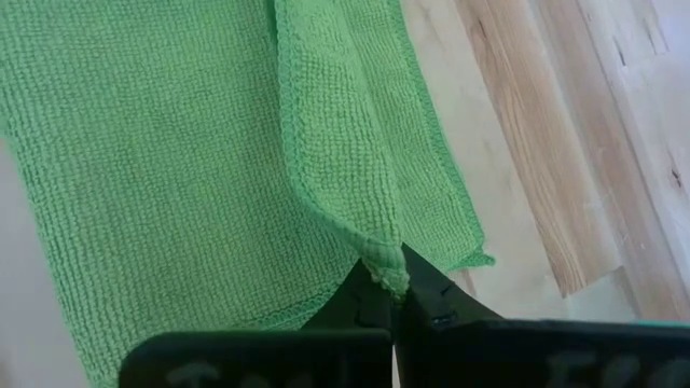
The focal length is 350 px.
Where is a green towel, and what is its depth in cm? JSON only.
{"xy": [221, 128], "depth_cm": 12.8}
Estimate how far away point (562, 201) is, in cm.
17.4
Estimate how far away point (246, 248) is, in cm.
12.4
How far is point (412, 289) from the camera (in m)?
0.074
